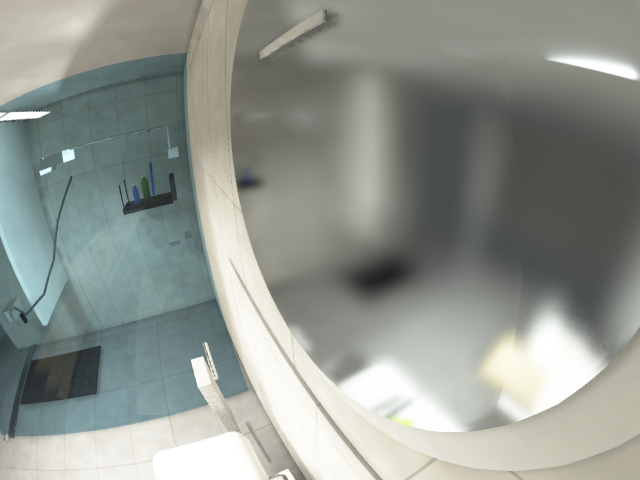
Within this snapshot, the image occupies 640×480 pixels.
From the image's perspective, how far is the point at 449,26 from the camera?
68 mm

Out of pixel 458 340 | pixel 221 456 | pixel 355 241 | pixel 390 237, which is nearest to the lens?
pixel 458 340

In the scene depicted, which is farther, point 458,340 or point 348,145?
point 348,145

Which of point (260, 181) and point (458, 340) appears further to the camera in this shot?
point (260, 181)

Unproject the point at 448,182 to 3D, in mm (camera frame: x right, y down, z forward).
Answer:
(52, -23, 94)

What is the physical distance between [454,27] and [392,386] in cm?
20.7

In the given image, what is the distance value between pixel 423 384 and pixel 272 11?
1.078 feet

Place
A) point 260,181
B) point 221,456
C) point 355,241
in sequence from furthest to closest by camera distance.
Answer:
point 221,456, point 260,181, point 355,241

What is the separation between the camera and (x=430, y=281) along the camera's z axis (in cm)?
11.4

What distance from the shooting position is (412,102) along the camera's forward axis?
0.319 feet

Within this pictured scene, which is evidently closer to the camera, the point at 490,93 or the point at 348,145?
the point at 490,93

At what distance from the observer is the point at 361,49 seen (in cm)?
11.1

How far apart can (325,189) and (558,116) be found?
0.479ft

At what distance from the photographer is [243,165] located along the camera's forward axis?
13.82 inches

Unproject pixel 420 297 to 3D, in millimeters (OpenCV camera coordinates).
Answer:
(51, 29, 122)

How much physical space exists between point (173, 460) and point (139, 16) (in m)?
1.858

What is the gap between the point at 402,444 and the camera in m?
0.201

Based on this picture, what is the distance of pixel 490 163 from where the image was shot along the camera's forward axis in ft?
0.249

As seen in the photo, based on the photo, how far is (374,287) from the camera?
0.506ft

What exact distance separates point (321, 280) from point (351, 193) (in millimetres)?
90

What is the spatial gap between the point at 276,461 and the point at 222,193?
5.901 feet

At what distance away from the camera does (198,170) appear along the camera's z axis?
1.357m

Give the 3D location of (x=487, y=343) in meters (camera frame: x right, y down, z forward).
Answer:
(0.073, 0.045, 0.090)
